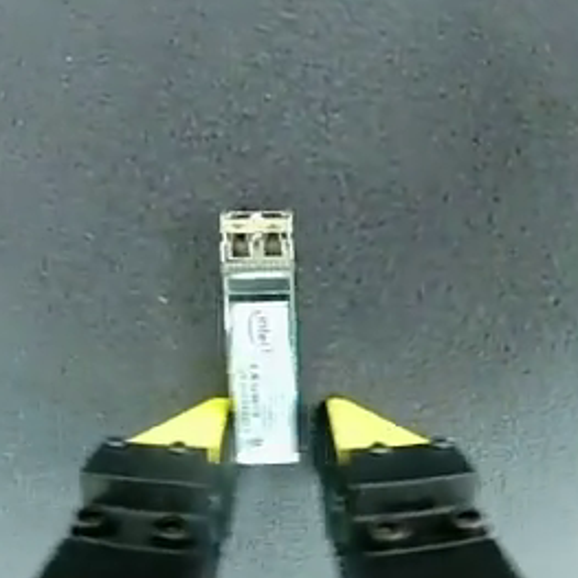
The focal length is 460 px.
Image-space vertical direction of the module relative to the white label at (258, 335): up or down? up
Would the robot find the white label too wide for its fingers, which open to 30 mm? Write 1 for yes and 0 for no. 0
